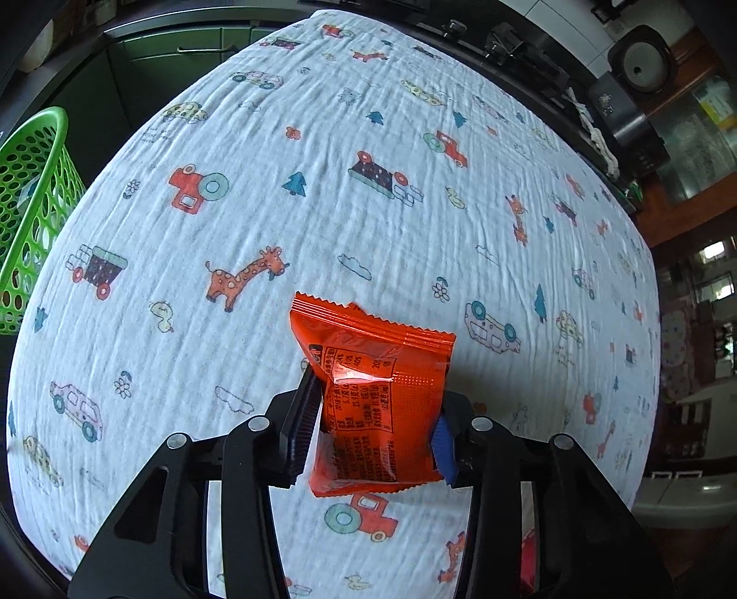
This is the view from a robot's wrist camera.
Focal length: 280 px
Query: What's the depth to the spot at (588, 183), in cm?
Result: 32.8 centimetres
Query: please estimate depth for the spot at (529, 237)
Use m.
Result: 0.225 metres
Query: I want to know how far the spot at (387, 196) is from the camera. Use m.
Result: 0.186 metres
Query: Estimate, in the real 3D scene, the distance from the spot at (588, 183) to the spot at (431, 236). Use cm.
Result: 36.5 centimetres
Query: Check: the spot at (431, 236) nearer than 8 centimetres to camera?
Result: no
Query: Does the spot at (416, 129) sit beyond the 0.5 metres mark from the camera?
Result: no
